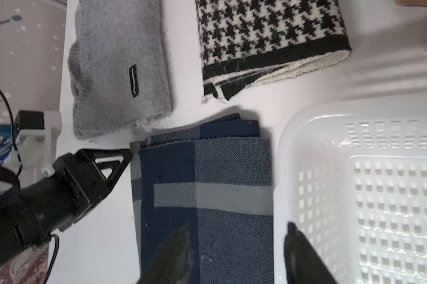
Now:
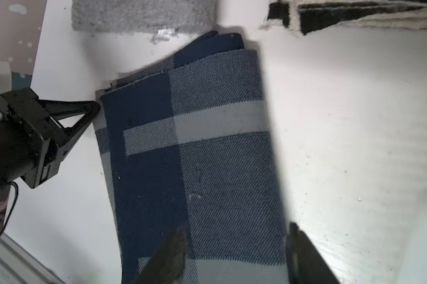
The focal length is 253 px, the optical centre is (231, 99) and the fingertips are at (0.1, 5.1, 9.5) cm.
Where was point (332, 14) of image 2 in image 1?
[237, 83]
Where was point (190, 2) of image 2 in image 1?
[150, 99]
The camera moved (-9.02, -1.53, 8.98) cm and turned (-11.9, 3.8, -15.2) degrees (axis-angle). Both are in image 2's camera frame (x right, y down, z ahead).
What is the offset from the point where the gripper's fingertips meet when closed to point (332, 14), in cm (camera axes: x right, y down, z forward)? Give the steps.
Match in image 1: (237, 83)
Lens distortion: small
With the camera's turn undone = (237, 83) rotated by (11.9, -3.8, 15.2) degrees = (232, 29)
Disparity in x = 232 − 332 = -100 px
Pixels from centre = 232 − 231 = 1 px
Depth = (focal length × move right − pixels from centre × move ahead) ÷ disparity = (253 × (-9.02) − 1 × 8.98) ÷ (-100) = (-2282.06 − 8.98) ÷ (-100) = -2291.04 ÷ (-100) = 22.9 cm
Right of the camera ≈ 9.1 cm
Down from the camera ≈ -7.2 cm
Offset = (right, down, depth) − fingertips = (9.1, -7.2, 22.9) − (0.1, 5.1, 9.5) = (9.0, -12.3, 13.4) cm
Between the fingers? no
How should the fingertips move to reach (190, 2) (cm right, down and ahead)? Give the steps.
Match in image 1: (150, 99)
Lens distortion: small
With the camera's turn undone = (150, 99) rotated by (11.9, -3.8, 15.2) degrees = (139, 21)
Disparity in x = 139 − 190 = -51 px
Pixels from centre = 139 − 231 = -92 px
Depth = (focal length × move right − pixels from centre × move ahead) ÷ disparity = (253 × (-9.02) − (-92) × 8.98) ÷ (-51) = (-2282.06 − (-826.16)) ÷ (-51) = -1455.9 ÷ (-51) = 28.5 cm
Right of the camera ≈ -4.6 cm
Down from the camera ≈ -10.2 cm
Offset = (right, down, depth) − fingertips = (-4.6, -10.2, 28.5) − (0.1, 5.1, 9.5) = (-4.7, -15.3, 19.0) cm
Between the fingers? no
